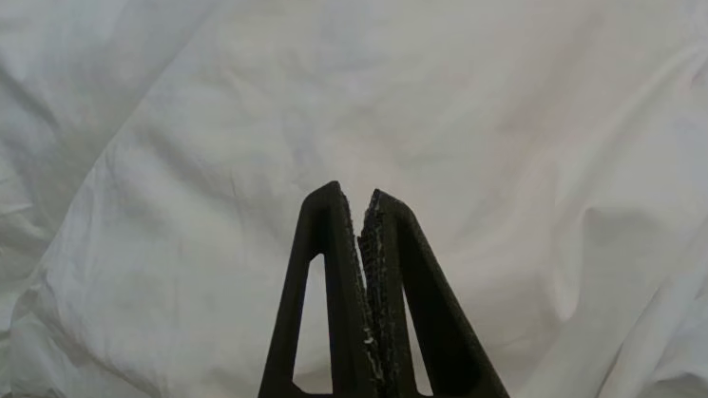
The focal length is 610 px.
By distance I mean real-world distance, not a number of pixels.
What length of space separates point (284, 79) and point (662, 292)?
7.32 inches

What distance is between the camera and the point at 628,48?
0.31 metres

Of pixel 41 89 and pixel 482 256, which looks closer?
pixel 482 256

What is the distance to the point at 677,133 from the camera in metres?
0.30

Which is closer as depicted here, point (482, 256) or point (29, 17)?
point (482, 256)

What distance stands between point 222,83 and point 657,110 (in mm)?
207

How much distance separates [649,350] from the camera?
0.27 m

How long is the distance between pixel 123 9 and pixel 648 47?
0.27 metres

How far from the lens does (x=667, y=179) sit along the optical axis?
28.9cm

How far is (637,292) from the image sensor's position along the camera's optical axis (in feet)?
0.90

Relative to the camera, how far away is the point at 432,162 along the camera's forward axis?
237mm

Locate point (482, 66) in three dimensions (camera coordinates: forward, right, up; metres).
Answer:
(0.264, 0.053, 0.055)

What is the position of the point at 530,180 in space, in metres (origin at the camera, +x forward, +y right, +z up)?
(0.261, 0.073, 0.007)

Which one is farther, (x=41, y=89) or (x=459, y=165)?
(x=41, y=89)

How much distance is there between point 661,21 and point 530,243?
0.511 feet

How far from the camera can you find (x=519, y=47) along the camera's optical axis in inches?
10.93

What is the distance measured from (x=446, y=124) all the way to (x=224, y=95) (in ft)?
0.28

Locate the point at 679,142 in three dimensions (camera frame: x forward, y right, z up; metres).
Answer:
(0.297, 0.152, 0.026)

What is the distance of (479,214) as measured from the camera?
24.0cm

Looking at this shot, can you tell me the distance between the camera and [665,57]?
318 mm

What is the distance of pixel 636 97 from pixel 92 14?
279 mm
